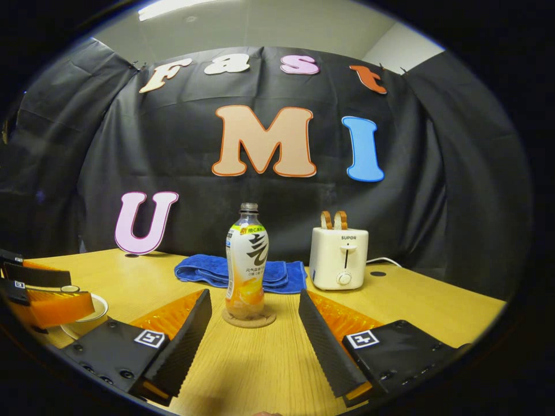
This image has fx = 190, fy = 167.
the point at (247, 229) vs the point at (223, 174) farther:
the point at (223, 174)
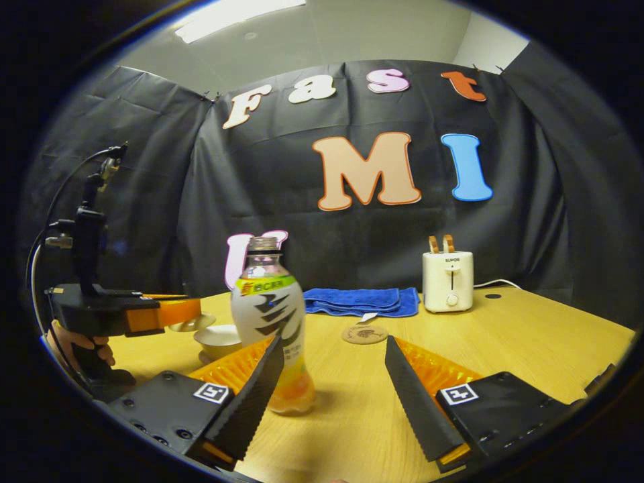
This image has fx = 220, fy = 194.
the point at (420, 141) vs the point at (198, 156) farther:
the point at (198, 156)
